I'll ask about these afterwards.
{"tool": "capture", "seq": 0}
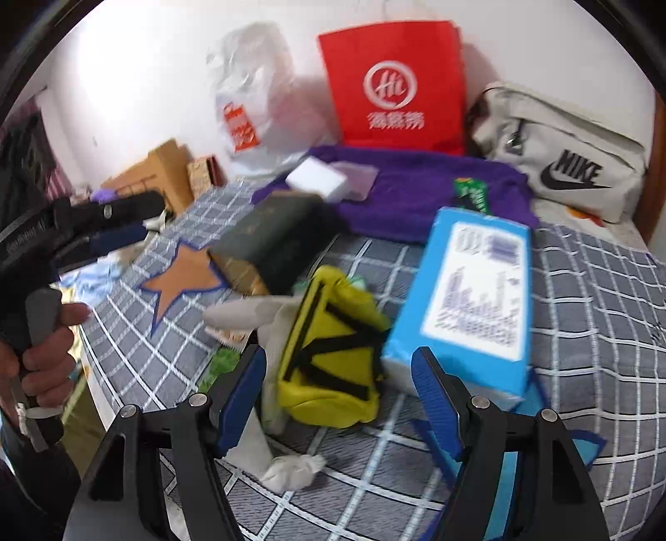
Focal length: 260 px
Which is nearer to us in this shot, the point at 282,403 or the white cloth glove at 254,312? The point at 282,403
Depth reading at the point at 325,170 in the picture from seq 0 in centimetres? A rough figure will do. 33 cm
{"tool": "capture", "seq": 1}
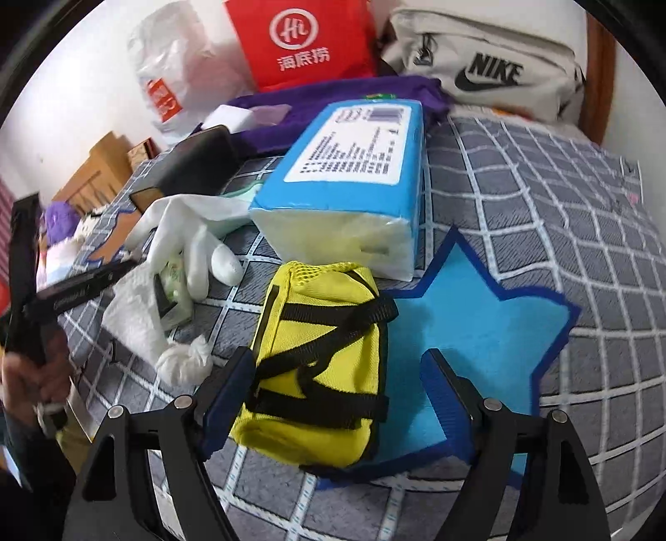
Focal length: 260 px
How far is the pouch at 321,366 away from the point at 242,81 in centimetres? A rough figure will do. 55 cm
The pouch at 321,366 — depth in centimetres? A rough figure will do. 10 cm
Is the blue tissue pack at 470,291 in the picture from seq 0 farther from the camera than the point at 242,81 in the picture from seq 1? No
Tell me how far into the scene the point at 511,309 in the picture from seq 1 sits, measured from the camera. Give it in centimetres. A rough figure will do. 12 cm
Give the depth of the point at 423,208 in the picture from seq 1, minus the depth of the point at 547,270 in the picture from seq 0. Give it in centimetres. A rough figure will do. -3 cm
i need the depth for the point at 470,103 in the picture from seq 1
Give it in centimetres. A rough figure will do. 30 cm
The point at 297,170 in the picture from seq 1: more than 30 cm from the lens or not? No
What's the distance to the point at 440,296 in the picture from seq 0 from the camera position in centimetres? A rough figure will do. 16 cm
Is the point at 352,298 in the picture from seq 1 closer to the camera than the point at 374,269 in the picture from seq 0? Yes
